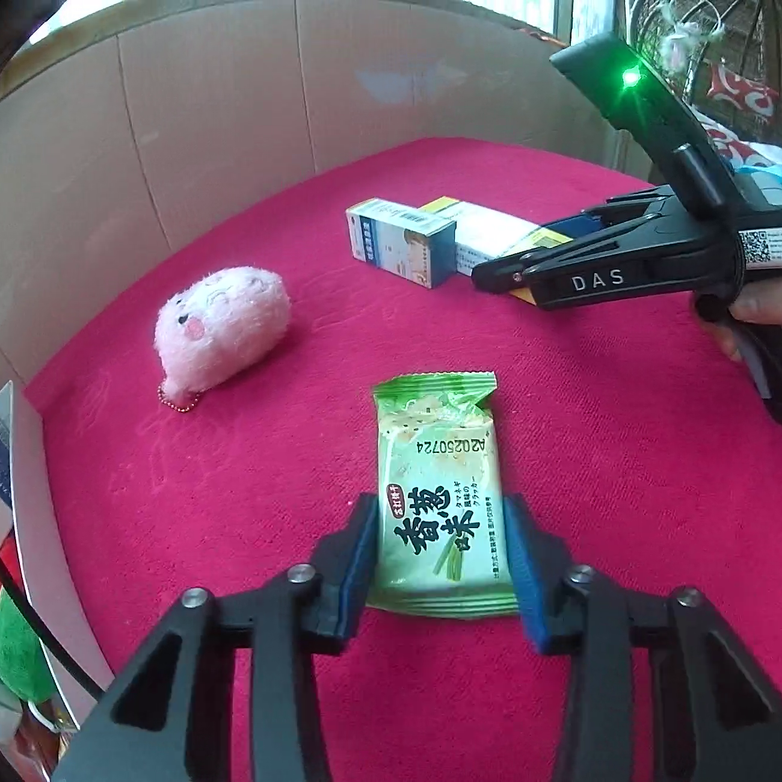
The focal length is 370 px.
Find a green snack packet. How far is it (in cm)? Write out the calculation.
Pixel: (440, 492)
Edge pixels: (379, 494), (501, 494)
Span in pixels = 501 − 379 = 122 px
Physical span ≈ 3.9 cm
Distance = focal length × physical span / span in pixels = 370 × 3.9 / 122 = 11.8 cm
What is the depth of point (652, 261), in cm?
12.3
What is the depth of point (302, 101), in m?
0.292
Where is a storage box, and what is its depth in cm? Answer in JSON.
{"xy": [410, 242], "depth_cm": 20.0}
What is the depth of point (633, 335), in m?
0.188
